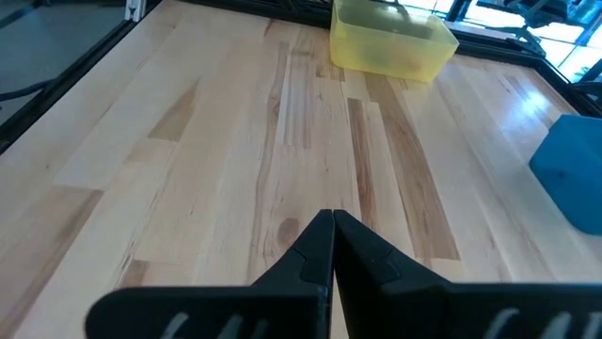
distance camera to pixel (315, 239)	0.080 m
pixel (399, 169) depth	0.331 m
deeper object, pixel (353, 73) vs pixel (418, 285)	Pixel (353, 73)
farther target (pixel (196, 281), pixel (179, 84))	Pixel (179, 84)
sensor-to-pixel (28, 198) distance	0.233 m
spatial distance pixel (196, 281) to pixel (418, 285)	0.193 m
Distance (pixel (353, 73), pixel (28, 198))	0.400 m
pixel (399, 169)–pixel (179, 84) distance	0.277 m
